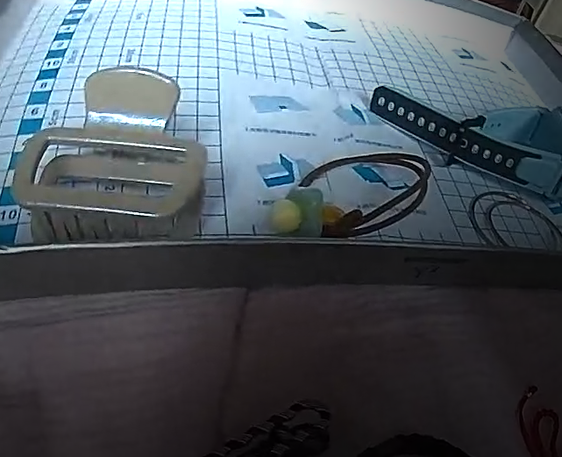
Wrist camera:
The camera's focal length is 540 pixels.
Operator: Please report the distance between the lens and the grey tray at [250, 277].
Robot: approximately 17 cm
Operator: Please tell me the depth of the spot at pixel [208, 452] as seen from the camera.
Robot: approximately 14 cm
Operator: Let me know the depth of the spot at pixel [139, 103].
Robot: approximately 17 cm
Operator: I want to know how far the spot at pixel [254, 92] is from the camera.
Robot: approximately 25 cm
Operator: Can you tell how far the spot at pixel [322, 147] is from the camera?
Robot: approximately 24 cm
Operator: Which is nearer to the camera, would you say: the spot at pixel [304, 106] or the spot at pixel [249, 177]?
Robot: the spot at pixel [249, 177]
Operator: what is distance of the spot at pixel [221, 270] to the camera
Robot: approximately 17 cm
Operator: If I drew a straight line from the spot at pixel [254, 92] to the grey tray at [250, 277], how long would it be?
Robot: approximately 11 cm
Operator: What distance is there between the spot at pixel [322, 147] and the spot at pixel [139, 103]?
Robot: approximately 9 cm
